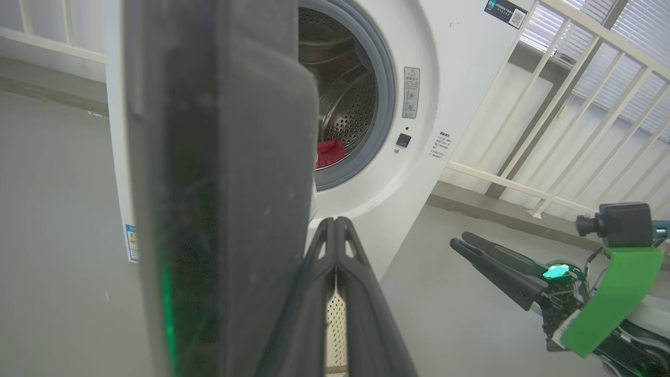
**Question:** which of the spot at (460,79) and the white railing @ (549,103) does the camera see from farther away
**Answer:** That's the white railing @ (549,103).

